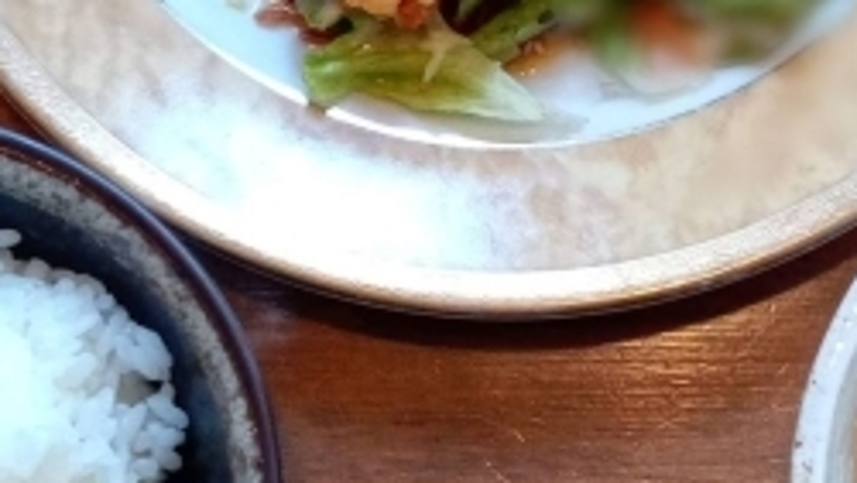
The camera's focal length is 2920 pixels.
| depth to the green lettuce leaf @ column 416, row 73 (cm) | 47.0 |
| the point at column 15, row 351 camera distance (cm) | 43.6 |
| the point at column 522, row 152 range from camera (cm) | 46.1 |
